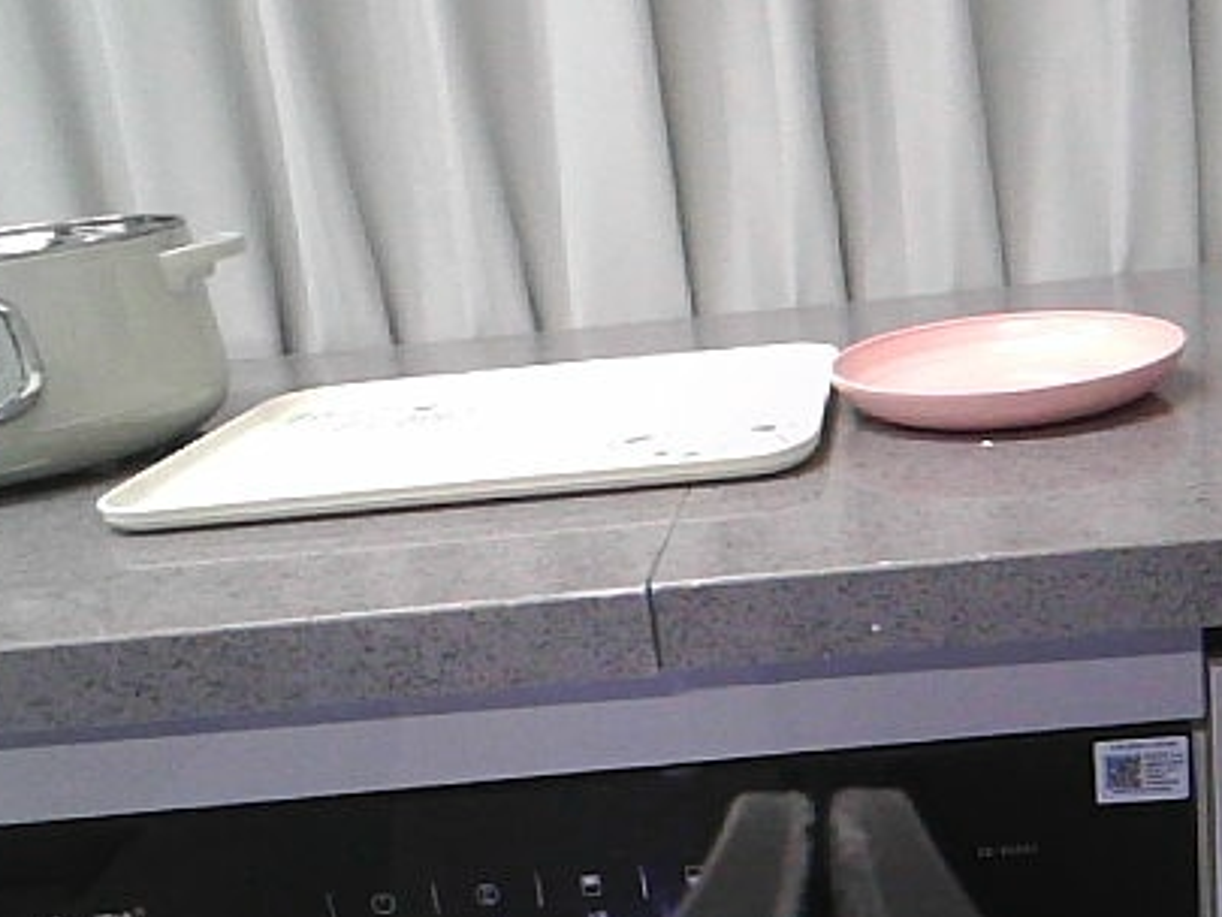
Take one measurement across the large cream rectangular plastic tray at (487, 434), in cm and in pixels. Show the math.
Physical span ≈ 37.9 cm
Opposite edges: (154, 464), (824, 404)
Span in pixels = √((824 − 154)² + (464 − 404)²) = 673 px
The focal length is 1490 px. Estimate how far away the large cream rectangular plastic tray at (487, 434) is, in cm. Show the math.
Depth = focal length × physical span / span in pixels = 1490 × 37.9 / 673 = 83.9 cm
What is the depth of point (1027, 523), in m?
0.639
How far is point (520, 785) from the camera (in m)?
0.663
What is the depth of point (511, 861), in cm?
67.5
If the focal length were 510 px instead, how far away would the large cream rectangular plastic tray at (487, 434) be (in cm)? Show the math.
Depth = focal length × physical span / span in pixels = 510 × 37.9 / 673 = 28.7 cm
